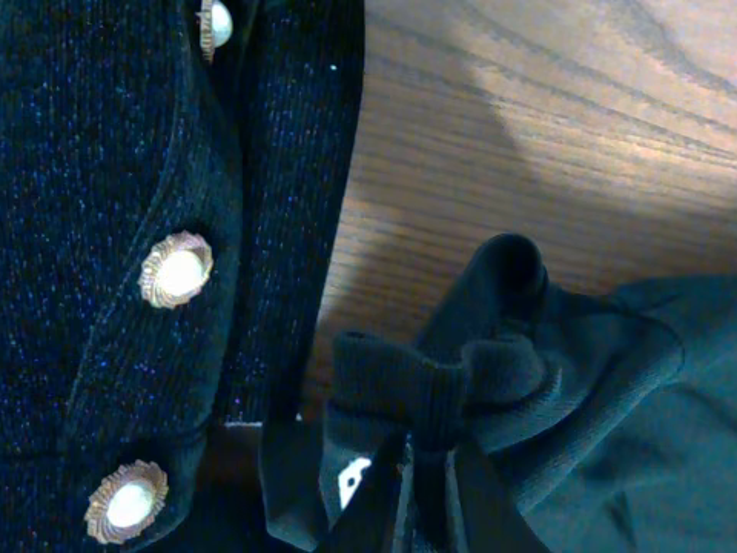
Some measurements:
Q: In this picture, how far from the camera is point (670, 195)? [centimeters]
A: 21.7 cm
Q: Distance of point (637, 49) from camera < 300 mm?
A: yes
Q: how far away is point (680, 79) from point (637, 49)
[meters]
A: 0.025 m
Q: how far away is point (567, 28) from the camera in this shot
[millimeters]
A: 205 mm
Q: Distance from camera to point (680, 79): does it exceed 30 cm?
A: no
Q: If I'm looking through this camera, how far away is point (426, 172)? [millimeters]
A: 211 mm
